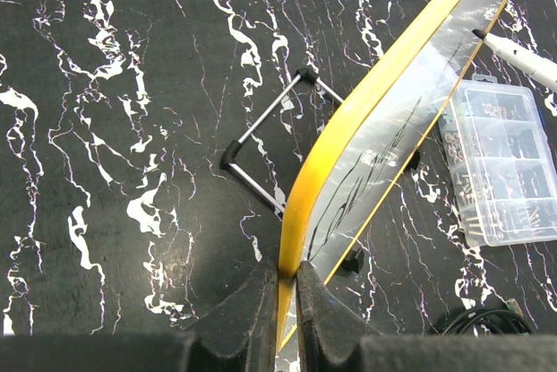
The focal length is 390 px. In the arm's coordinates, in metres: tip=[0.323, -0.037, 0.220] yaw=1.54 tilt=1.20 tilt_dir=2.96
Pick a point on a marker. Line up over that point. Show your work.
Marker: at (543, 71)
Going straight down, the gripper lands at: (200, 302)
Gap right in the picture ≈ 0.117 m
Gap up in the picture ≈ 0.096 m
Picture right, in the arm's axes = (cos(yaw), sin(yaw)) = (cos(1.54), sin(1.54)) = (0.031, 1.000)
Picture up, in the arm's axes = (-sin(yaw), cos(yaw)) = (-1.000, 0.031)
Move = gap right · picture right + gap up · picture up = 0.117 · (0.031, 1.000) + 0.096 · (-1.000, 0.031) = (-0.092, 0.120) m
Goal = tip + move = (0.323, -0.037) + (-0.092, 0.120) = (0.231, 0.083) m
Distance to move = √((-0.092)² + 0.120²) = 0.151 m
Lined up to begin with (within 0.02 m)? 0.151 ≥ 0.02, so no
